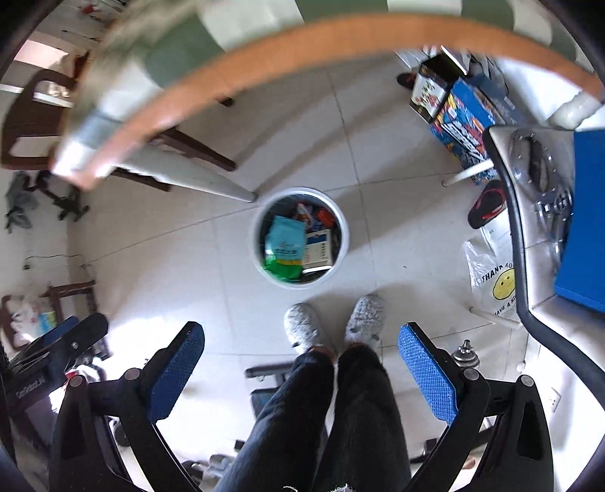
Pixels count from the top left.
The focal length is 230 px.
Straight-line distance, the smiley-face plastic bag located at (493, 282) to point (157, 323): 151.0 cm.
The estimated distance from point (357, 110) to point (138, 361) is 181.7 cm.
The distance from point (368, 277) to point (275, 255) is 37.5 cm.
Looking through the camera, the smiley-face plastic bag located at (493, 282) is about 58.1 cm away.
